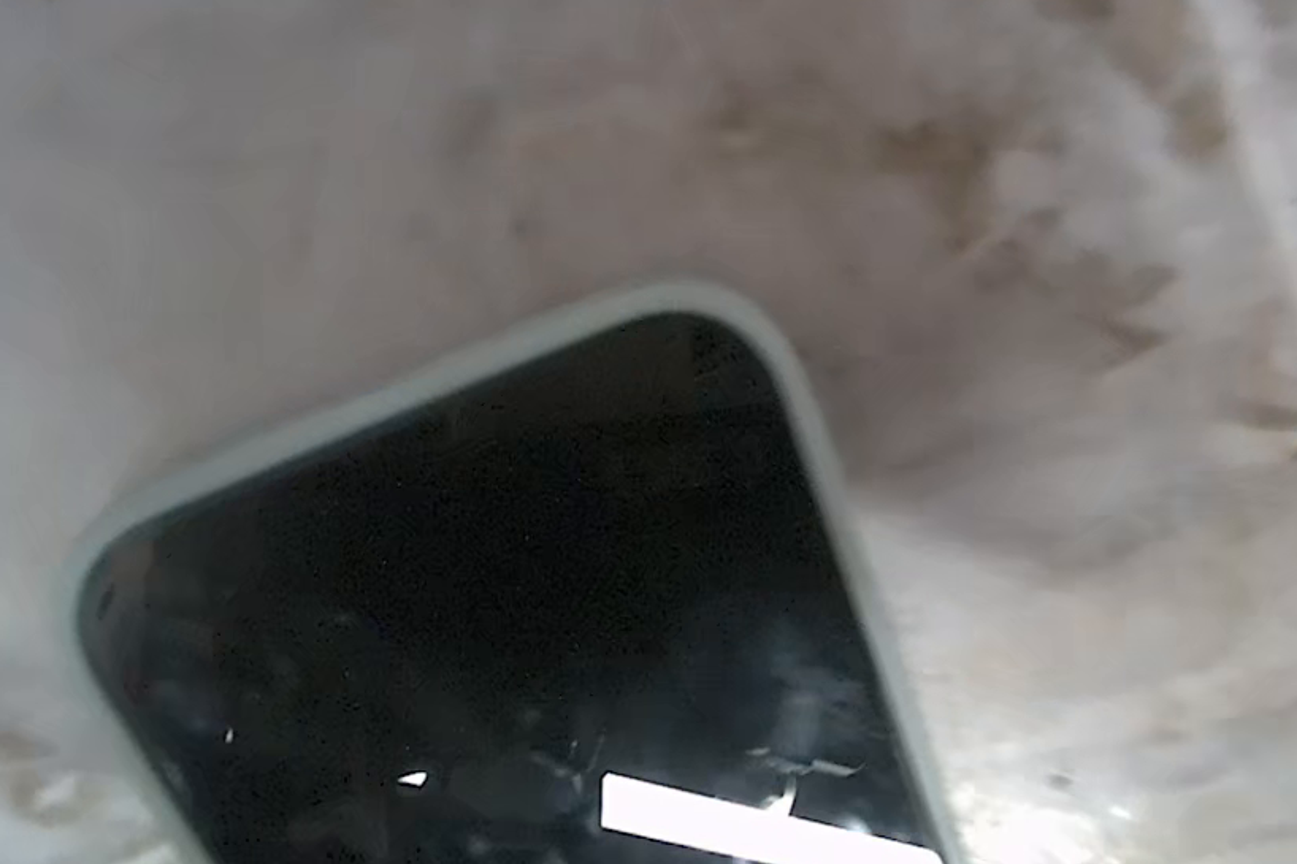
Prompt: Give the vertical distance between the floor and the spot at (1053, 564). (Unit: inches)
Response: 0.0 inches

